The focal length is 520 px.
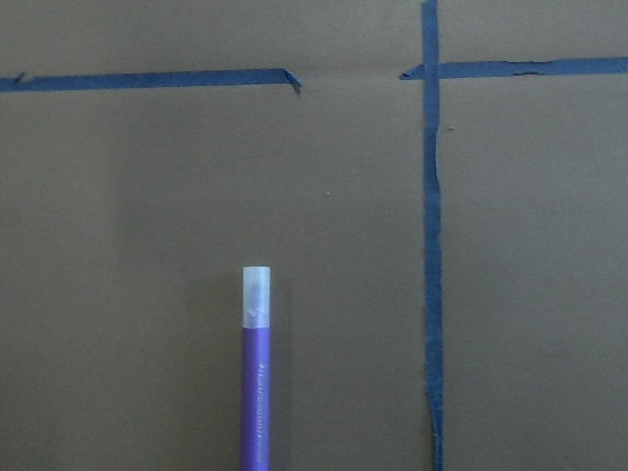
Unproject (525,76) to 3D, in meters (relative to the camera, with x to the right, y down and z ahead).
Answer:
(0.129, -0.097, 0.319)

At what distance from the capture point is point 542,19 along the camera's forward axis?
32.2cm

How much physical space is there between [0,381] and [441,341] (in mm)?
269

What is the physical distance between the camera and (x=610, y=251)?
12.07 inches

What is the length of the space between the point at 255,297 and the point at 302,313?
30 mm

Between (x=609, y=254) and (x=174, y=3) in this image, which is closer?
(x=609, y=254)

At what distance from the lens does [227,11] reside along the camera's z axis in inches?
13.17

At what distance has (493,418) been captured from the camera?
30.1 centimetres

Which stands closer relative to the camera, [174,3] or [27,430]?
[27,430]

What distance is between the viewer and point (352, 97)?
32.4 centimetres

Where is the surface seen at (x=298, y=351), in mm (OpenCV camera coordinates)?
(-9, 69, 311)

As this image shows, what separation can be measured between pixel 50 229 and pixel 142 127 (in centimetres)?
8.7

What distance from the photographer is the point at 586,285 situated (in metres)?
0.306

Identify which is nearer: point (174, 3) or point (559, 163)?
point (559, 163)

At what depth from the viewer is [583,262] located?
1.007 feet

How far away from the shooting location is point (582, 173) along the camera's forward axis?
31.2 centimetres

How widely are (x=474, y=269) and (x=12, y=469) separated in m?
0.302

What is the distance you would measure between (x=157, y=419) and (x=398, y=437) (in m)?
0.142

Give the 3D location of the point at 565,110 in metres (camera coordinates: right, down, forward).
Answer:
(0.151, -0.076, 0.316)

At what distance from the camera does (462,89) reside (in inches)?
12.62

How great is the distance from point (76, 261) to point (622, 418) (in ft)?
1.096
